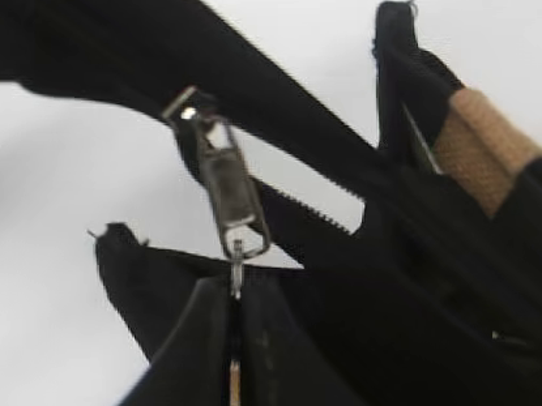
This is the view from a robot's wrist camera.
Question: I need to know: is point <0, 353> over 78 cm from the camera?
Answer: Nope

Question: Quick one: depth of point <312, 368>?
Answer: 0.087 m or so.

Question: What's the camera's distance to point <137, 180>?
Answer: Roughly 0.375 m.

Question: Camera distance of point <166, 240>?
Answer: Looks like 0.356 m.

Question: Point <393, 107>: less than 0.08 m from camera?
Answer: Nope

